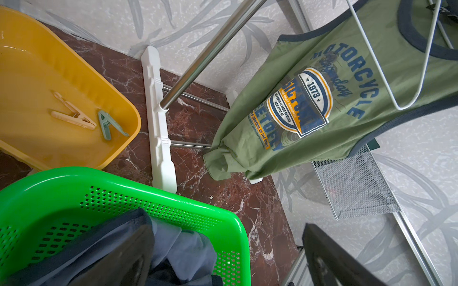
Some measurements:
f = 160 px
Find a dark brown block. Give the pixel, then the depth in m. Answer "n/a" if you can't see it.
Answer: n/a
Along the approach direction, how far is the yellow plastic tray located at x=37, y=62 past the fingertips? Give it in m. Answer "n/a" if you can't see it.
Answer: 0.246
